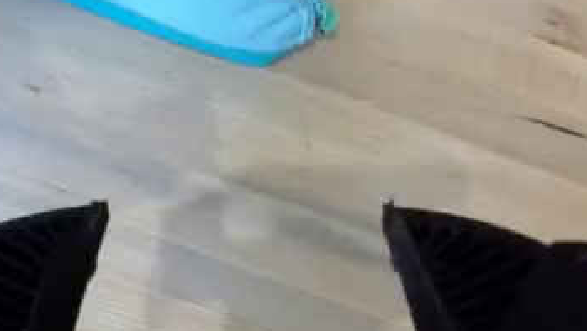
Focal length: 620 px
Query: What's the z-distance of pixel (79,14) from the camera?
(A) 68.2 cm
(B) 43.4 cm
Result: B
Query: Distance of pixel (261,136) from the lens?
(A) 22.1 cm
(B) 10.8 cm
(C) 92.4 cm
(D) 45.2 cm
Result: D
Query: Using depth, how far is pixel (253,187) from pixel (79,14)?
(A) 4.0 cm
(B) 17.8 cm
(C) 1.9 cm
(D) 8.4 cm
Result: B
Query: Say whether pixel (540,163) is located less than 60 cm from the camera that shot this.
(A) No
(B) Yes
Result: B
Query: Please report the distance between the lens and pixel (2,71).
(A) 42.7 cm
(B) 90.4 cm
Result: A
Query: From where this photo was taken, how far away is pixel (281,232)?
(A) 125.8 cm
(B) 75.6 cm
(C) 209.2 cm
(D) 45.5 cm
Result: D
